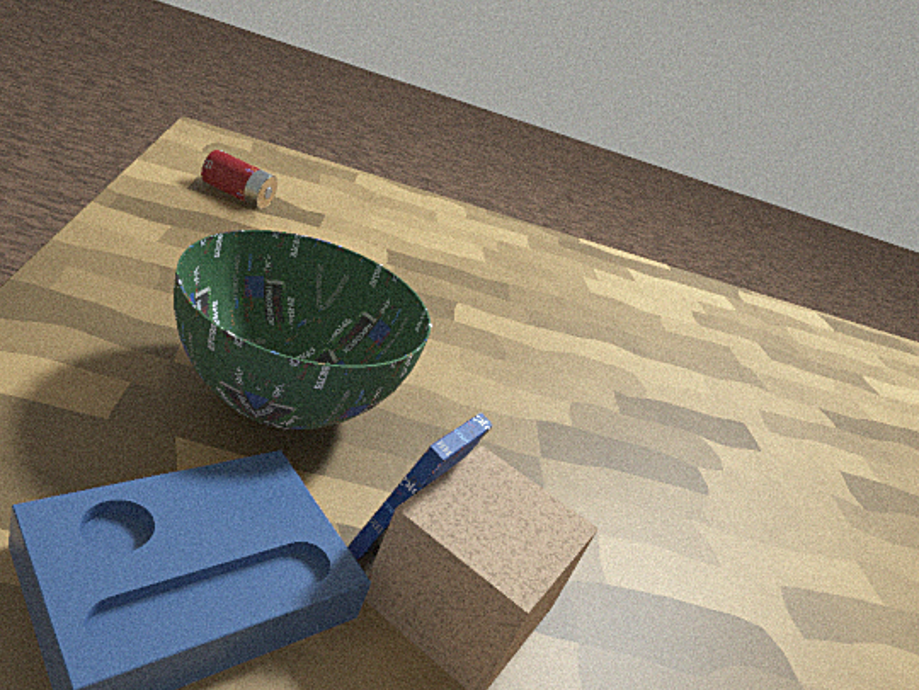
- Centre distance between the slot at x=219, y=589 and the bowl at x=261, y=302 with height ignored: 7 inches
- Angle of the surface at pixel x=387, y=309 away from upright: 13 degrees
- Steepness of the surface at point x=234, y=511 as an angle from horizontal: 0 degrees
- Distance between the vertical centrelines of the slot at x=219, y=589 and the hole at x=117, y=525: 2 inches
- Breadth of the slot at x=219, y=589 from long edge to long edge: 1 inch
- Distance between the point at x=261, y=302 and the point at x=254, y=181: 9 inches
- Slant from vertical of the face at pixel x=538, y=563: 90 degrees
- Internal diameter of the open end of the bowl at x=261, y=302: 6 inches
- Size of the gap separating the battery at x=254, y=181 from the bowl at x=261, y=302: 8 inches
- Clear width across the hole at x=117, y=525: 1 inch
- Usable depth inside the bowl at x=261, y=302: 3 inches
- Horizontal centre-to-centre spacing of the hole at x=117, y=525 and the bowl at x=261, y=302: 6 inches
